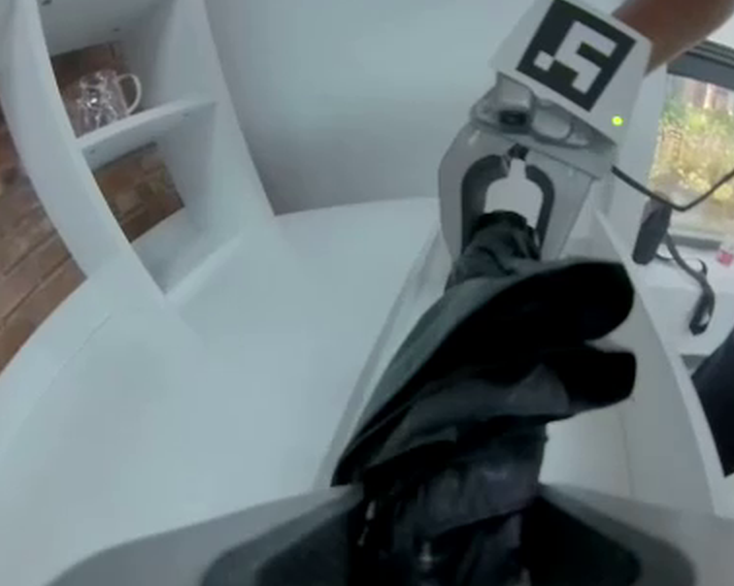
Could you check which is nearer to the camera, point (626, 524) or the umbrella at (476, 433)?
Point (626, 524), it seems.
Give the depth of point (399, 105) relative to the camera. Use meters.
Roughly 0.650 m.
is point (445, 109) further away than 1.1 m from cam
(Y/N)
N
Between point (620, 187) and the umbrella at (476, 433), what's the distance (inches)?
About 31.1 in.
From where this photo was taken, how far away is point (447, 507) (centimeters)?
Looks like 7.6 cm.
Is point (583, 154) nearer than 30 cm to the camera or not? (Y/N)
Y
